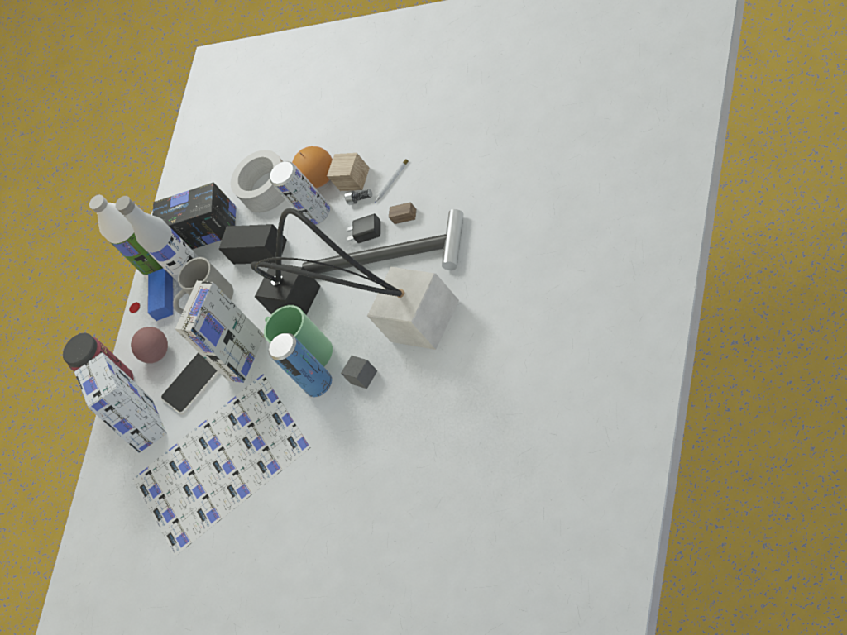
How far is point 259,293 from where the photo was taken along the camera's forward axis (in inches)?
177.51

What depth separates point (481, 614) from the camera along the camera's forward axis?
3.994 meters

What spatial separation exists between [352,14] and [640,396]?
234.0 cm

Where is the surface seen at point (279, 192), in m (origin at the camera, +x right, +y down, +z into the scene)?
(-0.255, -0.222, 4.558)

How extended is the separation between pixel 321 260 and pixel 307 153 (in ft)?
0.717

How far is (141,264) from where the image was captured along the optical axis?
4.715 metres

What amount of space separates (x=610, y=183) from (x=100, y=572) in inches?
43.33

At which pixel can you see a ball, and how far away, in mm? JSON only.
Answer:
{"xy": [149, 345], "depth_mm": 4585}

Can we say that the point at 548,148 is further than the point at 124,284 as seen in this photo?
No

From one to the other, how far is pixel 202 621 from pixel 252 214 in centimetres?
83.7

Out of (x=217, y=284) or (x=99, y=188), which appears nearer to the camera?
(x=217, y=284)

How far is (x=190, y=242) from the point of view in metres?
4.731

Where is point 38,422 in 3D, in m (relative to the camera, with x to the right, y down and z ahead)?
(-0.892, 0.244, 5.948)

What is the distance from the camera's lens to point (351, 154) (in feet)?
15.133

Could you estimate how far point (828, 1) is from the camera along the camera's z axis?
18.011 ft

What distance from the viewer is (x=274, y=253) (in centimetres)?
460.6

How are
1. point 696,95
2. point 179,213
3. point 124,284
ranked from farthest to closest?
point 124,284, point 179,213, point 696,95

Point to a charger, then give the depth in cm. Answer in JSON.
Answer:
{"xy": [365, 228], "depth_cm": 452.9}

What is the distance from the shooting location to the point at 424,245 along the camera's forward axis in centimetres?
444.2
